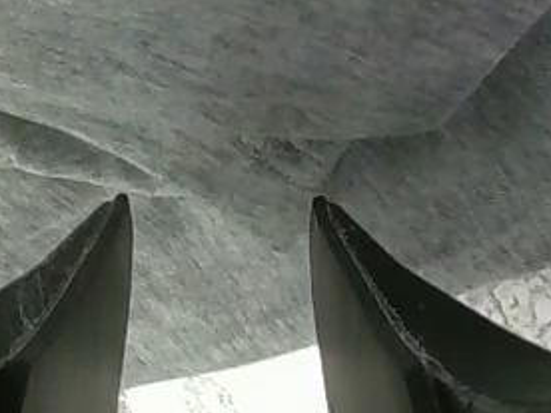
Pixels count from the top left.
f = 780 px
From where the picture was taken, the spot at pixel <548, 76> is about 13.1 centimeters away.
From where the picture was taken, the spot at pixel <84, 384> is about 9.9 centimeters away.
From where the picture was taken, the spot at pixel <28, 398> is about 7.2 centimeters away.
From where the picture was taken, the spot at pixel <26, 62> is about 12.2 centimeters away.
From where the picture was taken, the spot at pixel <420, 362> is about 7.8 centimeters away.
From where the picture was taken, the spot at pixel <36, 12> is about 11.4 centimeters away.
